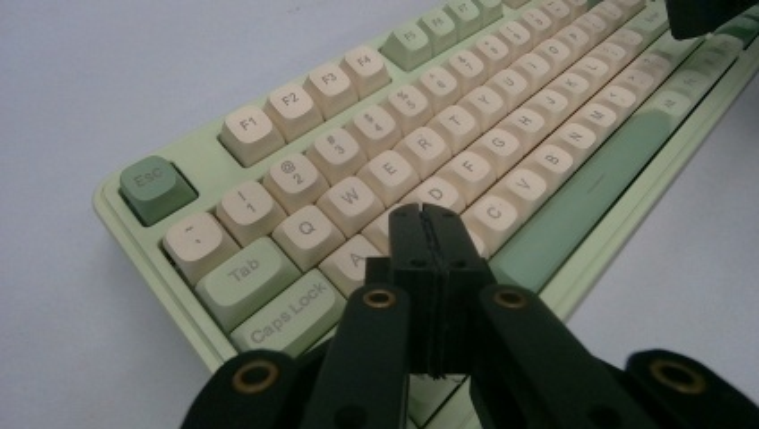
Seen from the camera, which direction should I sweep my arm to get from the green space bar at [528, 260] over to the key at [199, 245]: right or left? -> left
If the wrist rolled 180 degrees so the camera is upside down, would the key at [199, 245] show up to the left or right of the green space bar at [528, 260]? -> right
